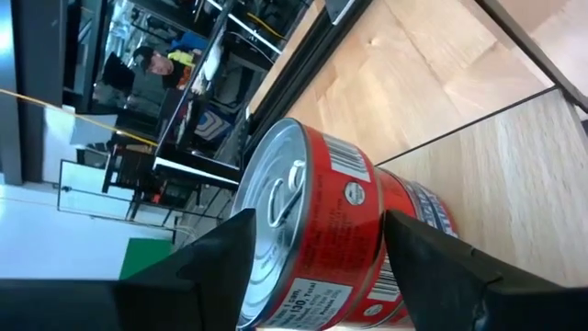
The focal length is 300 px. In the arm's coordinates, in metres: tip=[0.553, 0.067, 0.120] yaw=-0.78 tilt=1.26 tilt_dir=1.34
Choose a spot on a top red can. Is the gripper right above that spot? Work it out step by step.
Top red can: pixel (317, 231)
Spot straight below the gripper: (324, 220)
Offset right in the image ≈ 0.008 m (as if seen from straight overhead; perspective puts the point's pixel left of the landing spot)
Offset up in the image ≈ -0.009 m
Image right, in the arm's axes = (cos(yaw), sin(yaw)) = (cos(-0.78), sin(-0.78)) = (0.711, -0.703)
Image up, in the arm's axes = (-sin(yaw), cos(yaw)) = (0.703, 0.711)
Move = offset right · image right + offset up · image up = 0.008 · (0.711, -0.703) + (-0.009) · (0.703, 0.711) = (-0.001, -0.012) m
New position = tip + move = (0.553, 0.067) + (-0.001, -0.012) = (0.552, 0.055) m
Length of the move = √((-0.001)² + (-0.012)²) = 0.012 m
Lined up (within 0.02 m)? 0.012 < 0.02, so yes
